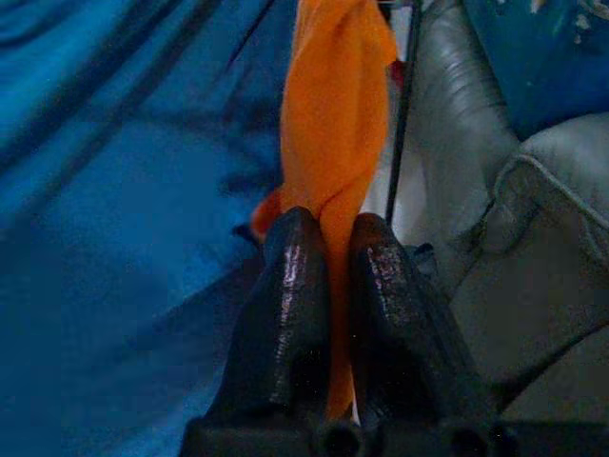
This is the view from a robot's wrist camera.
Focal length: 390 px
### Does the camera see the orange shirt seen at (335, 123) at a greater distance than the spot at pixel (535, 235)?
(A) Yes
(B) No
B

